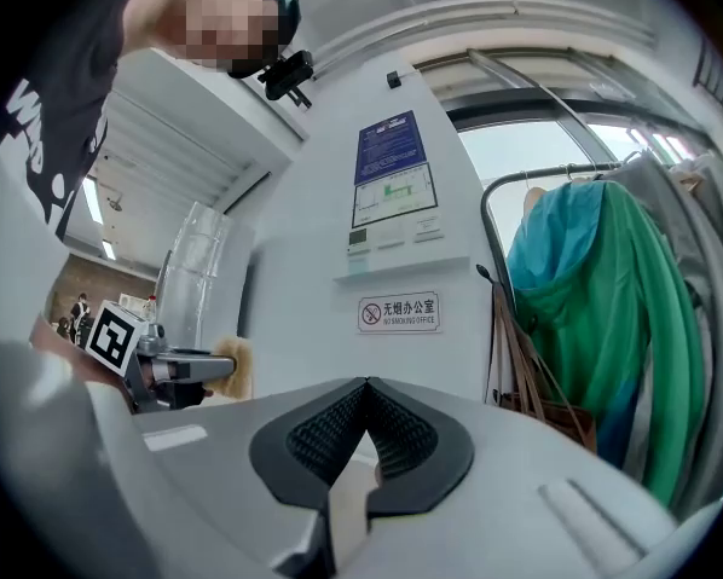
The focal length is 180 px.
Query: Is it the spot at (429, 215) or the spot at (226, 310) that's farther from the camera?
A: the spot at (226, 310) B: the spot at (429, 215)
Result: A
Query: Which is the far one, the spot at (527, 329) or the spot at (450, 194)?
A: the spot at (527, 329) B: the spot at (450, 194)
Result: B
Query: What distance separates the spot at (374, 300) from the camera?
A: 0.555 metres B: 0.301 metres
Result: A
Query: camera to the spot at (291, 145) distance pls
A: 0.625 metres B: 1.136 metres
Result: B
